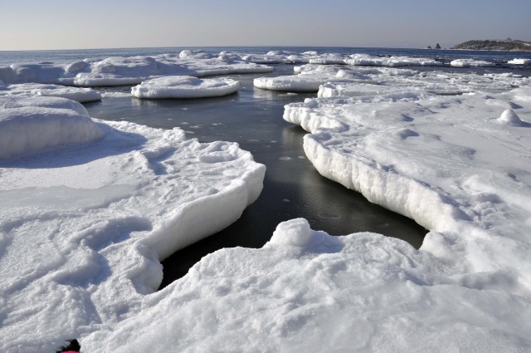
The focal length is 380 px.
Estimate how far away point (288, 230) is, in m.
3.238
